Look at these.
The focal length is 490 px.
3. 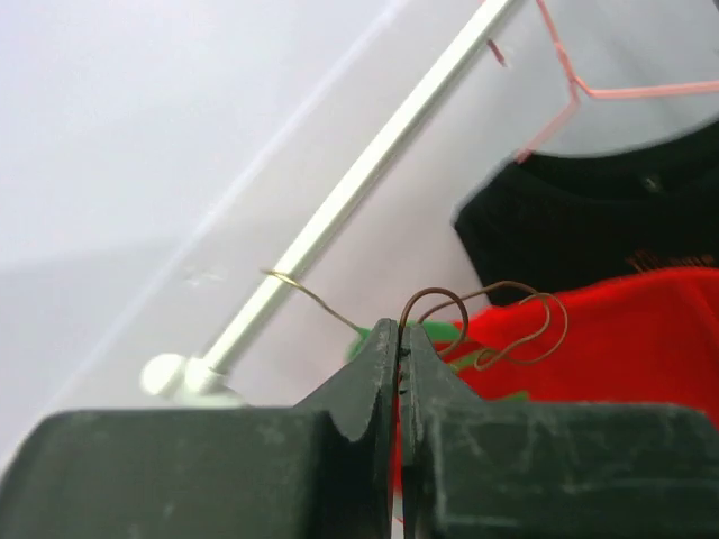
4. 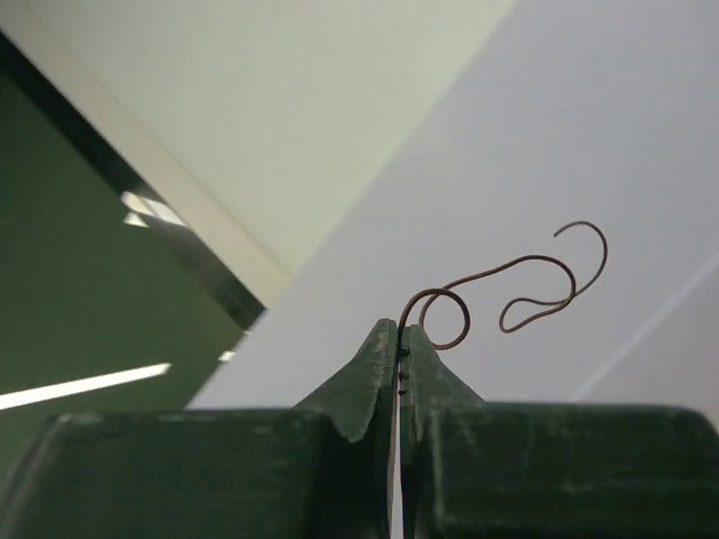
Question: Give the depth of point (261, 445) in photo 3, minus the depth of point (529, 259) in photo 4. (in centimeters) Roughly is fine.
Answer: -50 centimeters.

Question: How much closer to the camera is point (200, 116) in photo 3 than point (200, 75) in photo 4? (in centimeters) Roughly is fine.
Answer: 28 centimeters.

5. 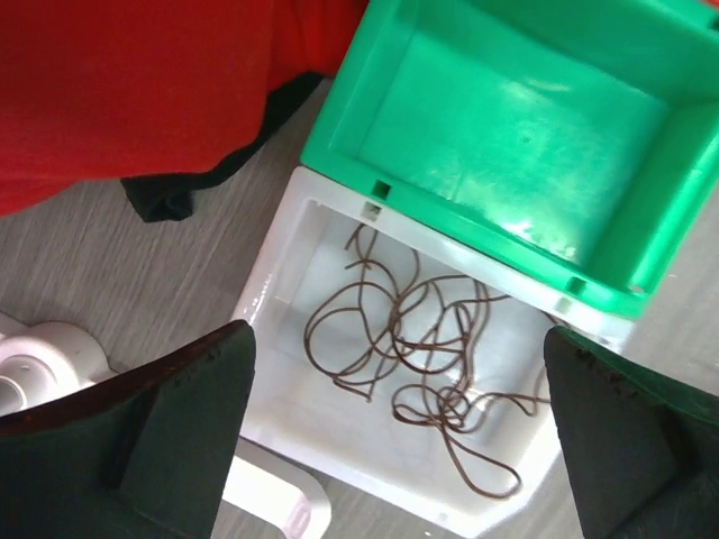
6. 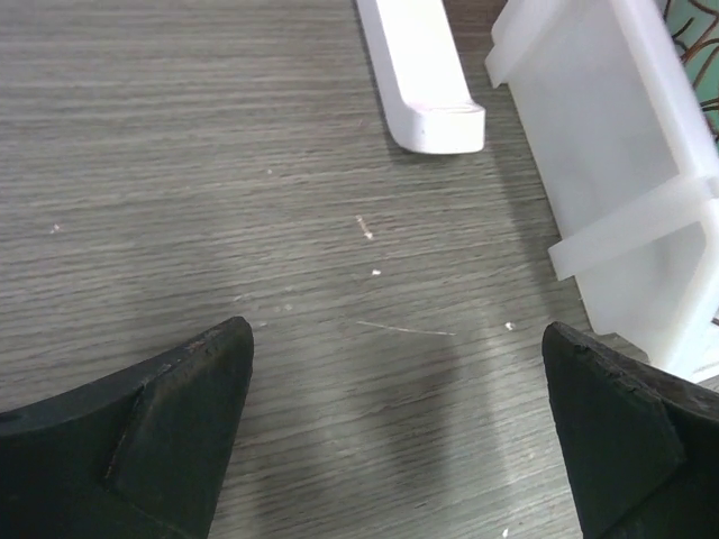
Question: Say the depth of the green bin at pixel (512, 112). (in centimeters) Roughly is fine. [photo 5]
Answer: 26 centimeters.

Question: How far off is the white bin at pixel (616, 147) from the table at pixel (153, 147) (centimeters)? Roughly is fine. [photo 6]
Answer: 16 centimeters.

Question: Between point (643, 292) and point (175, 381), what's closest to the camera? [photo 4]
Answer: Point (643, 292).

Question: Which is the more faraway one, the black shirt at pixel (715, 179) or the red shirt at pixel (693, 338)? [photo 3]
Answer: The black shirt.

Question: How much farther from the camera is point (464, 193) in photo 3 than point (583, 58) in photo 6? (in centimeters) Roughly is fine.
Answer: 38 centimeters.

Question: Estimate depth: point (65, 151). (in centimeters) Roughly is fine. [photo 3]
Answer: 47 centimeters.

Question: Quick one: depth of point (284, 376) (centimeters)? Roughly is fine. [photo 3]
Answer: 57 centimeters.

